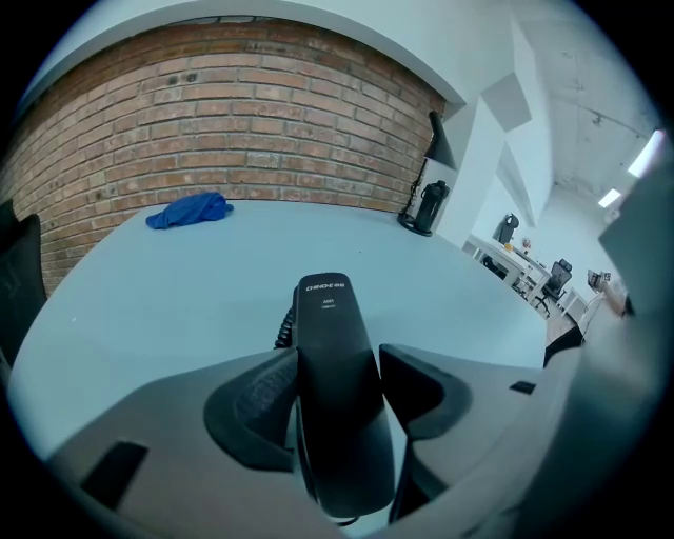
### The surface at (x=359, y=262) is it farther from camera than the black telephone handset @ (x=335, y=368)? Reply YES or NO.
YES

